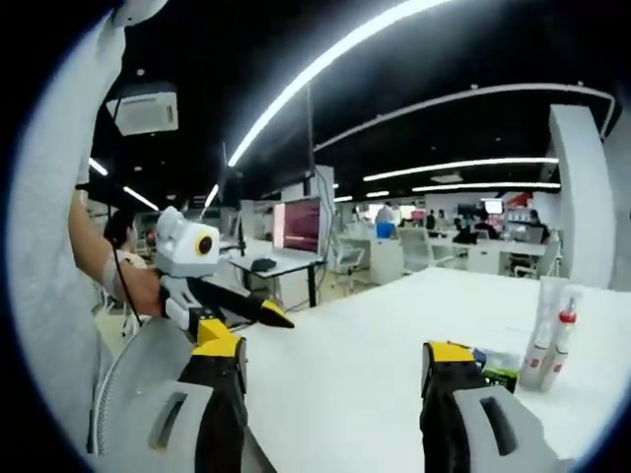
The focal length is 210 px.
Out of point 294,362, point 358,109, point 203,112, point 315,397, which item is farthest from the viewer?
point 358,109

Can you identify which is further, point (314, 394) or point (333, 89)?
point (333, 89)

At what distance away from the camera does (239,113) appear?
7.526 ft

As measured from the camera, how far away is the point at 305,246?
2.688 feet

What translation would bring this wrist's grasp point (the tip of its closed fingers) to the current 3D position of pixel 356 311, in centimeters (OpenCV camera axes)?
(7.3, 14.1, 48.0)

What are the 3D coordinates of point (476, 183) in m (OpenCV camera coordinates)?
(4.042, -1.732, 4.457)

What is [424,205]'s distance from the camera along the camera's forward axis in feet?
17.27

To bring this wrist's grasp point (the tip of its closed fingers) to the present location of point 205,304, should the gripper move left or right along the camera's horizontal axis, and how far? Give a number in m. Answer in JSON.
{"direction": "left", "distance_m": 0.161}

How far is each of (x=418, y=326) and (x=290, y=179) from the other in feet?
2.06

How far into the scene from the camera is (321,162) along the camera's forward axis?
4.88 meters

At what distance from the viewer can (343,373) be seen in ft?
1.07

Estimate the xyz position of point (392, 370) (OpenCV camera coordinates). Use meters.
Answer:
(0.118, 0.226, 0.323)

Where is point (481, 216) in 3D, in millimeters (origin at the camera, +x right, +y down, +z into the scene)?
(3628, -733, 3942)

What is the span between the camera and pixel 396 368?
328 mm

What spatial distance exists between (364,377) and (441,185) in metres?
6.00

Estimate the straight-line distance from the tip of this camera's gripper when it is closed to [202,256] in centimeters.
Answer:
18.1

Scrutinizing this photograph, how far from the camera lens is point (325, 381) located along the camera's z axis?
12.00 inches

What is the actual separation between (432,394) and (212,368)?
95 mm

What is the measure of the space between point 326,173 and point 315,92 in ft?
9.22

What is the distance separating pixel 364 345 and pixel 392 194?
5.56 m

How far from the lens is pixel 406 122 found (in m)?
2.83

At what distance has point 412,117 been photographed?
263.7cm

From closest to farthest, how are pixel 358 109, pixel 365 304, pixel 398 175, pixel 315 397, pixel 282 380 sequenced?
1. pixel 315 397
2. pixel 282 380
3. pixel 365 304
4. pixel 358 109
5. pixel 398 175

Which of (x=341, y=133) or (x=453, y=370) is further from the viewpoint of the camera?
(x=341, y=133)

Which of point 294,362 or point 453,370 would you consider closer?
point 453,370

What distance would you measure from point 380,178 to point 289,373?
222.66 inches

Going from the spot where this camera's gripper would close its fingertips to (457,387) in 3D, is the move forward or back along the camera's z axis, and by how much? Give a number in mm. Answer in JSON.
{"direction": "back", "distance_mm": 71}
